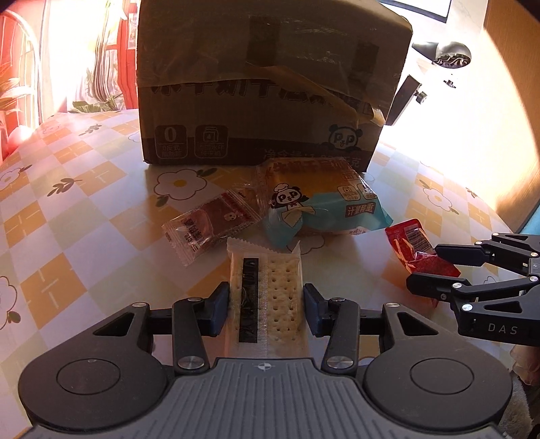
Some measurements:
Could you estimate how far the large brown cardboard box located at 270,84 is from the camera (meters)? Just the number.
0.22

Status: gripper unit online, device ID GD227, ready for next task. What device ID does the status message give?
The device ID is GD227.

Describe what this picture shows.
A black gripper holds a clear packet of round, cracker-like pieces over a checked, flower-patterned surface, with other packets and a large brown box behind it and another gripper holding a red packet on the right.

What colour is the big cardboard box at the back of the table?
The big cardboard box is brown.

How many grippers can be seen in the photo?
Two grippers

Of the point at 217,131 and the point at 423,304, which lies nearer to the camera?
point at 423,304

